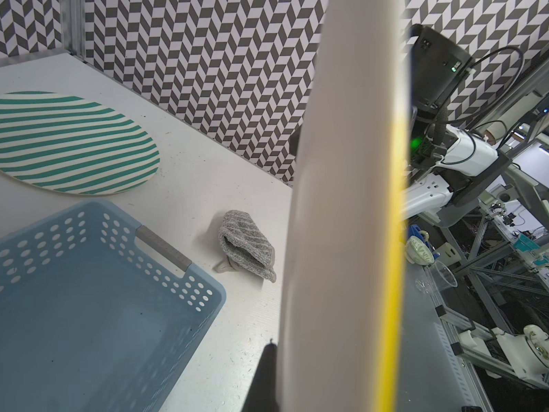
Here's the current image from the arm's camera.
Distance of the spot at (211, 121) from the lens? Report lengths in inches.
27.3 inches, roughly.

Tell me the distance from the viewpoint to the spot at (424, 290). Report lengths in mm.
Estimated at 724 millimetres.

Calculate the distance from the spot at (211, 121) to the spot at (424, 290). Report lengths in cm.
Around 81.6 centimetres, point to point.

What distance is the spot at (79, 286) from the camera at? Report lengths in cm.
Its depth is about 29.2 centimetres.

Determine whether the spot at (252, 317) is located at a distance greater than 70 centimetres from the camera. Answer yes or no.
No.

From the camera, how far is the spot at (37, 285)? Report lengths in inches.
Close to 10.6 inches.

